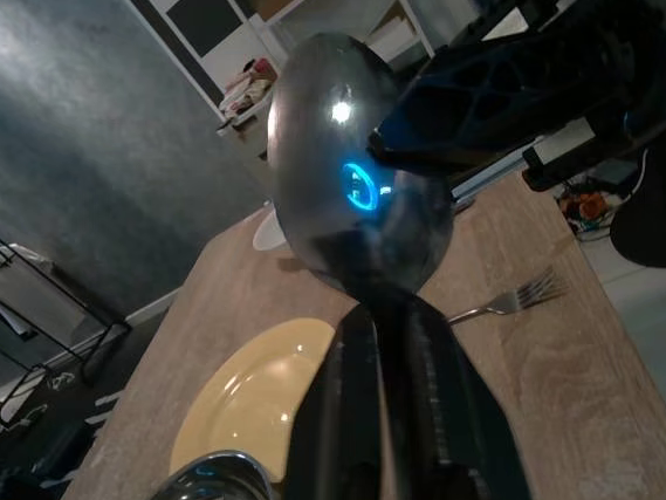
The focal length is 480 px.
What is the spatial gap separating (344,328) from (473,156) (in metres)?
0.059

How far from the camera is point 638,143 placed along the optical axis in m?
0.142

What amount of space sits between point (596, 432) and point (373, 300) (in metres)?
0.231

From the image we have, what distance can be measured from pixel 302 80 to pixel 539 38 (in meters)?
0.065

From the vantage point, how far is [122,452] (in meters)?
0.575

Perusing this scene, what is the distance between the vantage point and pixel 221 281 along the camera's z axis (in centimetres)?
79.3

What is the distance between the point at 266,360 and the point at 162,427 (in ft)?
0.554

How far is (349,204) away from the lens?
10.6 cm

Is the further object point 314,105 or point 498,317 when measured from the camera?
point 498,317

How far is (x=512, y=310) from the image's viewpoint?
365mm

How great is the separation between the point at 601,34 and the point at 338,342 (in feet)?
0.373

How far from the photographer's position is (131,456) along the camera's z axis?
557mm

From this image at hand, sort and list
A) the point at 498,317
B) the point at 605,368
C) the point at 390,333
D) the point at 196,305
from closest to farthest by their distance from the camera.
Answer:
1. the point at 390,333
2. the point at 605,368
3. the point at 498,317
4. the point at 196,305

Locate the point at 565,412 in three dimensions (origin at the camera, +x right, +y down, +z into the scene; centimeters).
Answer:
(14.0, 9.8, 28.3)

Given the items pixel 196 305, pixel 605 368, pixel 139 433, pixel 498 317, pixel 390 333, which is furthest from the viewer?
pixel 196 305

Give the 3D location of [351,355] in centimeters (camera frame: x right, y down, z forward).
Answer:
(0.3, 1.8, 8.1)

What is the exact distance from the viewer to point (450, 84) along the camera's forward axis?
120 mm

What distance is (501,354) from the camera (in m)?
0.343

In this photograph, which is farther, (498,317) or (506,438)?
(498,317)

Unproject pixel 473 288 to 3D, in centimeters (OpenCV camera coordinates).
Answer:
(12.2, 3.3, 41.1)

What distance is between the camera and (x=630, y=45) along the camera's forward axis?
5.14 inches

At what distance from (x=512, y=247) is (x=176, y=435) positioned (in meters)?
0.408

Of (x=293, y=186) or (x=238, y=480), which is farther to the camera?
(x=238, y=480)
